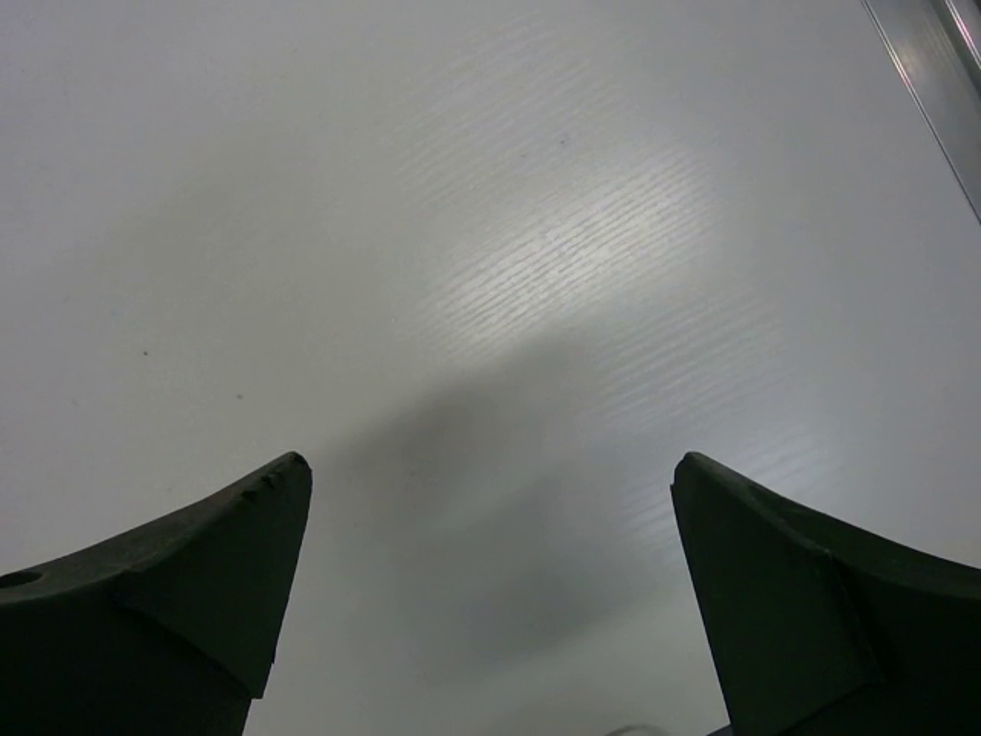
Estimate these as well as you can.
left or right of the jaws: the metal rail @ (932, 62)
Answer in a sentence. Answer: The metal rail @ (932, 62) lies to the gripper's right.
How far does the TCP still need to travel forward to reach the level of the metal rail @ (932, 62), in centimeters? Answer in a sentence. Answer: The gripper's remaining advance to be level with the metal rail @ (932, 62) is 17.7 cm.
